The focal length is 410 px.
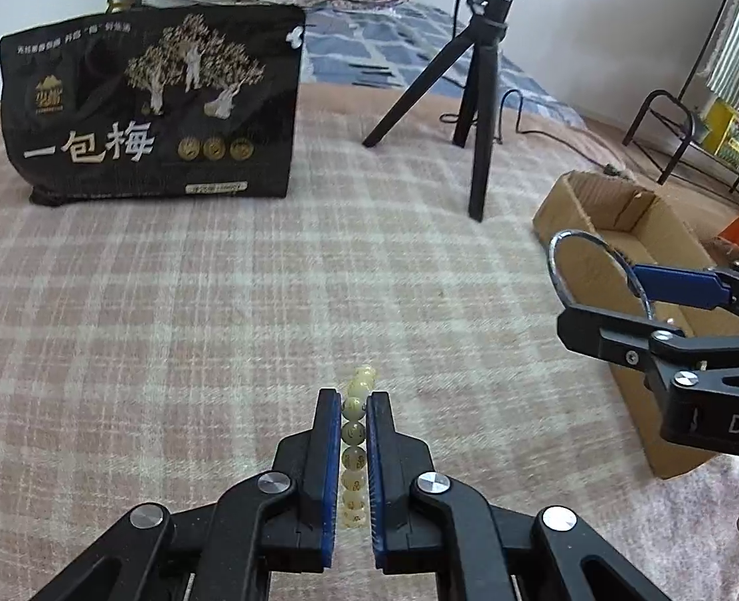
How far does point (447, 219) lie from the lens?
1.106ft

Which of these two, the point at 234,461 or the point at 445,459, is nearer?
the point at 234,461

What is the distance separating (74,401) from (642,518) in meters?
0.353

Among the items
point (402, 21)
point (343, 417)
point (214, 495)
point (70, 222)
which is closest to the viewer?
point (343, 417)

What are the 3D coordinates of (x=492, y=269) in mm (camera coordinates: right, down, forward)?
(96, -24, 309)

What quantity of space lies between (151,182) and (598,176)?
38.6 cm

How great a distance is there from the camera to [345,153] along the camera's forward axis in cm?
37.1

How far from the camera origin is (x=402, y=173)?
0.368 m

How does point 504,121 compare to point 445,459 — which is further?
point 504,121

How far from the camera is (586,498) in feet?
0.666

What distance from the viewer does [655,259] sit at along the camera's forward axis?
0.369 m

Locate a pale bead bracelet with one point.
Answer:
(354, 438)

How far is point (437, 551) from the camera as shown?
0.064 meters

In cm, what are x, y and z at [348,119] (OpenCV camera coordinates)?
(-2.1, -19.7, 41.5)

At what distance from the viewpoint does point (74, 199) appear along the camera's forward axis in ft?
0.861

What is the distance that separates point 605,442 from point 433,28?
111.4 cm

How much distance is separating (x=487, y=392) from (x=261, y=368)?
134 millimetres

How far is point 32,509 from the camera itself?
0.432 ft
